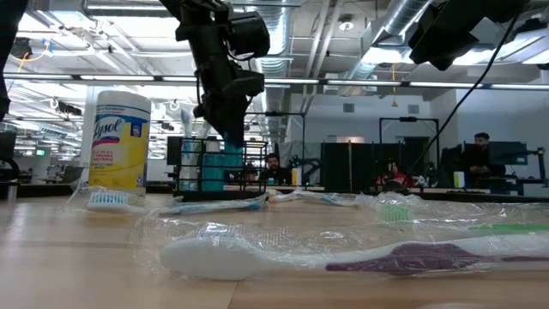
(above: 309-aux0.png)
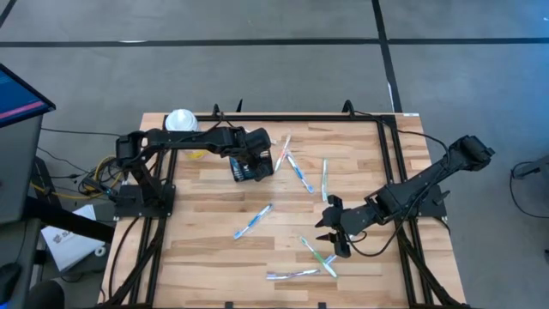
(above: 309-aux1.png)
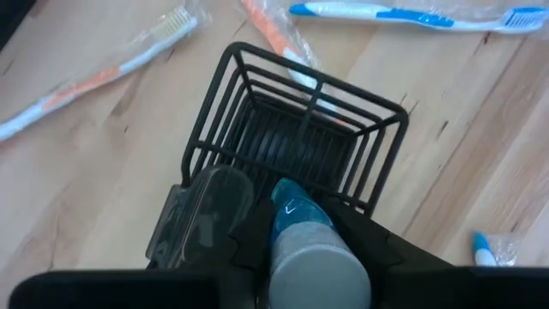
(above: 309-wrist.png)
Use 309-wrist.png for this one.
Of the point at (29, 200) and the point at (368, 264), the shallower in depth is the point at (368, 264).
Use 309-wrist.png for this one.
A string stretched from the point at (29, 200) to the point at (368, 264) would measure 9.5 inches.
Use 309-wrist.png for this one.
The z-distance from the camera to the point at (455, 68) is 8.0 inches.
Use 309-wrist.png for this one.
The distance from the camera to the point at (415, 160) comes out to 8.0 inches.
